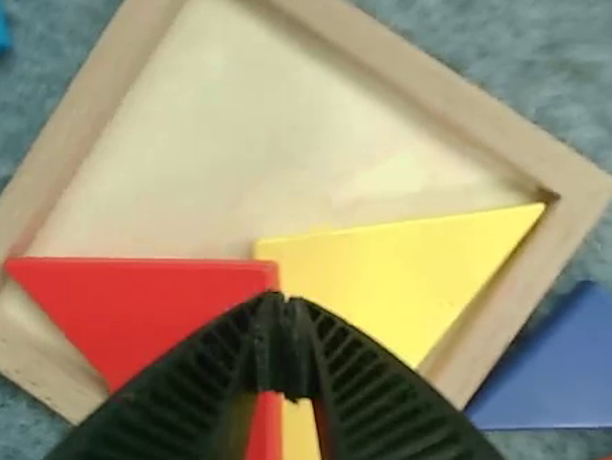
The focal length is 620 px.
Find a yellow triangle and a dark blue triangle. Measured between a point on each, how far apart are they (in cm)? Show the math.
Yellow triangle: at (400, 281), depth ≈ 14.6 cm
Dark blue triangle: at (591, 368), depth ≈ 14.5 cm
Gap in the image plane ≈ 4.8 cm
Depth gap = 14.6 - 14.5 = 0.1 cm
Distance = √(gap in the image plane² + depth gap²) = √(4.8² + 0.1²) = 4.8 cm
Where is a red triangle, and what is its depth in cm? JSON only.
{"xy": [122, 310], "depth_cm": 14.9}
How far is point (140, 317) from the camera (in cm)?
14.9
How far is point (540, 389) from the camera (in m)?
0.146
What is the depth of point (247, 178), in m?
0.156
